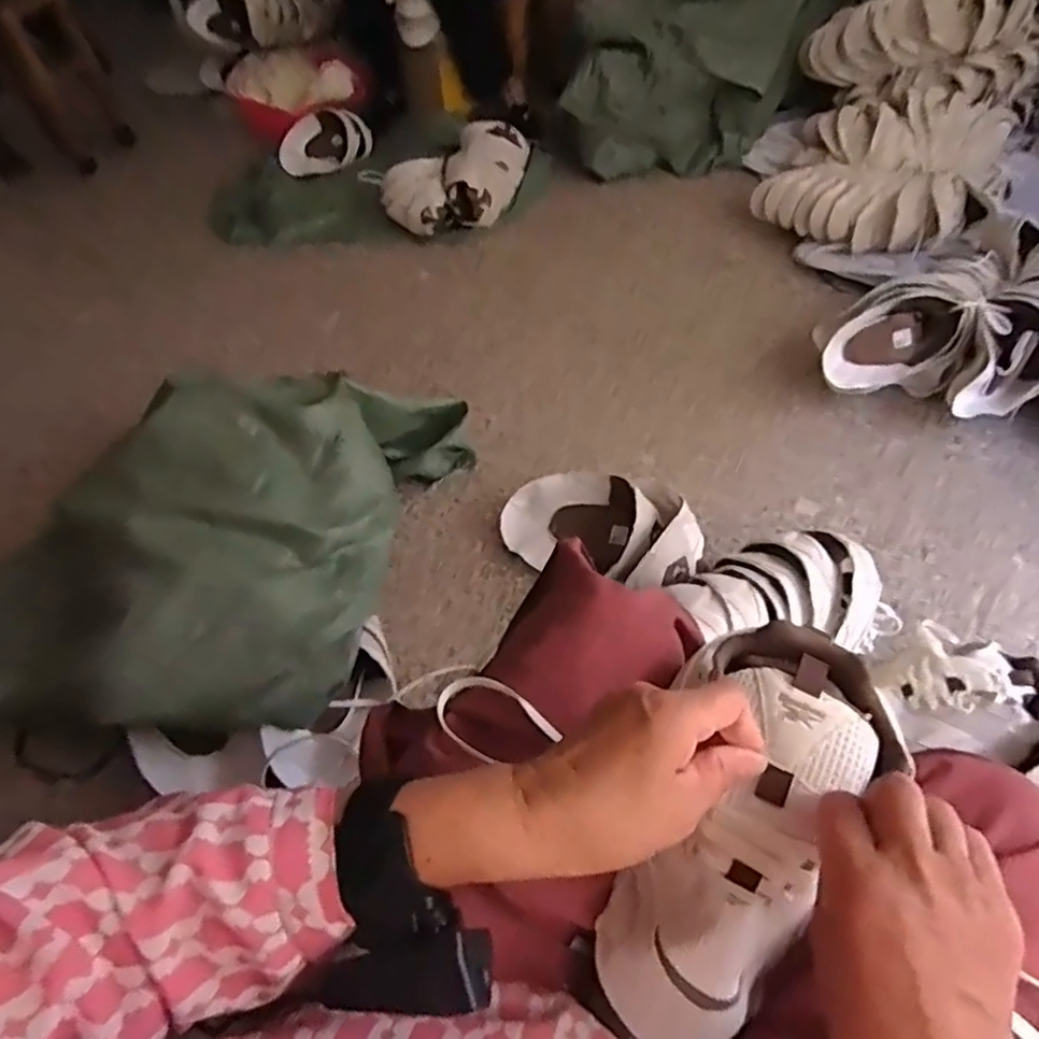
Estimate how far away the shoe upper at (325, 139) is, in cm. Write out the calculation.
Edges: (277, 159), (370, 129)
Physical span: about 23.9 cm
Span in pixels = sqrt((370 - 277)^2 + (159 - 129)^2) = 98 px
Focal length: about 680 px
Depth = focal length * physical span / span in pixels = 680 * 23.9 / 98 = 165.8 cm
